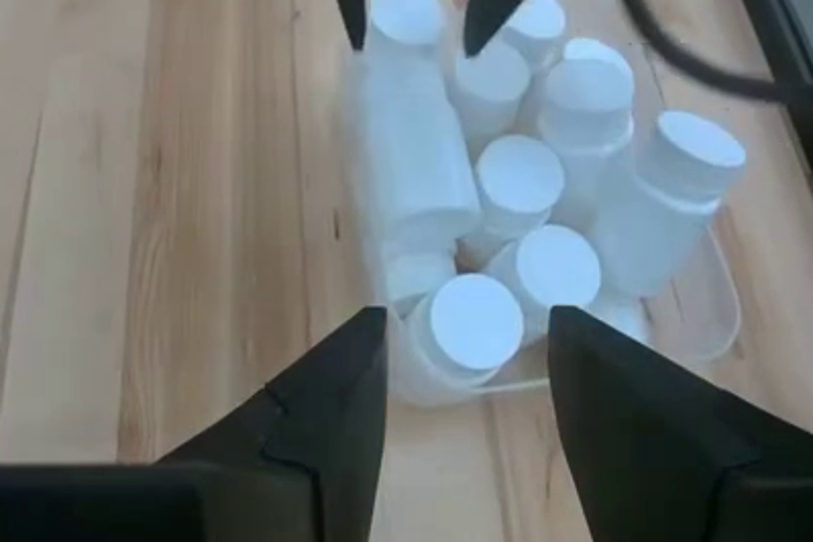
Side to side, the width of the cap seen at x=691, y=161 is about 4 centimetres.
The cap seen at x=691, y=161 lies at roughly 25 centimetres from the camera.
